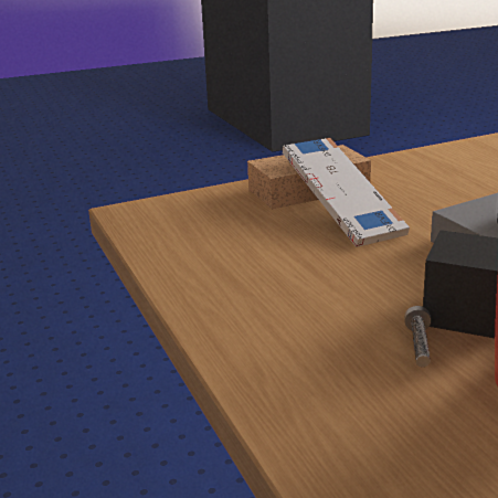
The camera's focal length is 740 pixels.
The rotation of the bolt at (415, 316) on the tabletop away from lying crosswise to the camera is 82°.
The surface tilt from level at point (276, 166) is 0°.
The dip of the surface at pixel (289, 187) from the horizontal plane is 90°.
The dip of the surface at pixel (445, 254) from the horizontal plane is 0°.
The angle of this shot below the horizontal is 26°.
